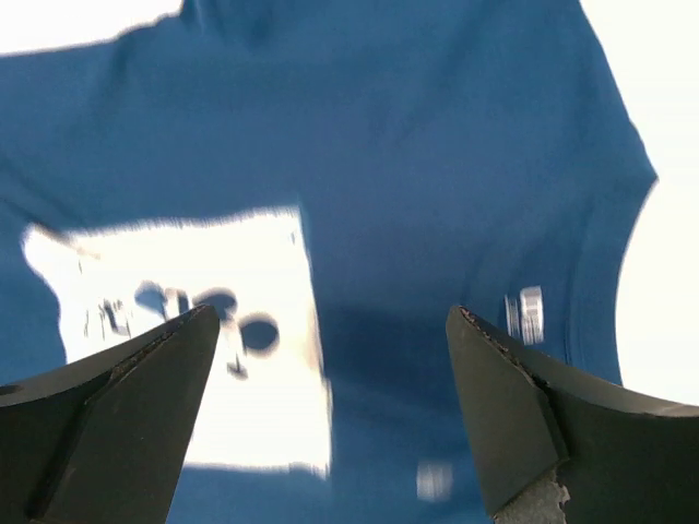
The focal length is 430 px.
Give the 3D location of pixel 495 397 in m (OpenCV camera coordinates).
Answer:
(0.035, 0.031, 0.103)

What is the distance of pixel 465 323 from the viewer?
12.9 cm

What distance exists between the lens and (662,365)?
0.228 metres

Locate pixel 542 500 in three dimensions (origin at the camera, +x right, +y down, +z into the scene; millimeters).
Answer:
(36, 43, 78)

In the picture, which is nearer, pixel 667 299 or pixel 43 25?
pixel 667 299

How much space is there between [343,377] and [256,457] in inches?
3.28

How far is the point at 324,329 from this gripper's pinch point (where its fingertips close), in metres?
0.112

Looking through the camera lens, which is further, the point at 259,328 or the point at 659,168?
the point at 259,328

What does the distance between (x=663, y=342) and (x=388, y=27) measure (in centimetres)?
22.6

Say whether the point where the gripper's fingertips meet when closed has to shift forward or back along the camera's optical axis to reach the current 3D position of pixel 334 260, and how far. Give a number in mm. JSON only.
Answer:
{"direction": "forward", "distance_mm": 103}

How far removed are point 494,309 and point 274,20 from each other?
206 mm

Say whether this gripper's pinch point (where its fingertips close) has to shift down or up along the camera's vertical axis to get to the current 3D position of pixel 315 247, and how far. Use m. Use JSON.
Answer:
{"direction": "up", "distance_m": 0.029}

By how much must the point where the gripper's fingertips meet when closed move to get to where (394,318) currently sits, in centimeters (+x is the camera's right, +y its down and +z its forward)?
(3.3, 1.3, 10.1)

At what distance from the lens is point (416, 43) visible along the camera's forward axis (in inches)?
9.05

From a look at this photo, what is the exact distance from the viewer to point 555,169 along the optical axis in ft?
0.741

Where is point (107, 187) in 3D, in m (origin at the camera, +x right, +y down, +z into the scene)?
(-0.156, -0.052, 0.273)

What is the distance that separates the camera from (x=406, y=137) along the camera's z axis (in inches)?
9.33

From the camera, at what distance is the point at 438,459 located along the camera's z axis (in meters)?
0.256

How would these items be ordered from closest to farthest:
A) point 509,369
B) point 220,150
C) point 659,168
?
point 509,369
point 659,168
point 220,150

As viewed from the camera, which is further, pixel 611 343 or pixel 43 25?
pixel 43 25

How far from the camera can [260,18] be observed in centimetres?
24.3

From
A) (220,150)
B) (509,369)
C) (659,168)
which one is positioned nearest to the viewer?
(509,369)

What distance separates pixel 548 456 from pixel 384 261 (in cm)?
17.7

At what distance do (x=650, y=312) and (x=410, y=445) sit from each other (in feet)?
0.503

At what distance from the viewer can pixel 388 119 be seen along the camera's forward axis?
0.238 meters

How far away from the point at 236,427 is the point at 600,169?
0.865 feet

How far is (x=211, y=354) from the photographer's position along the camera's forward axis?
5.64 inches
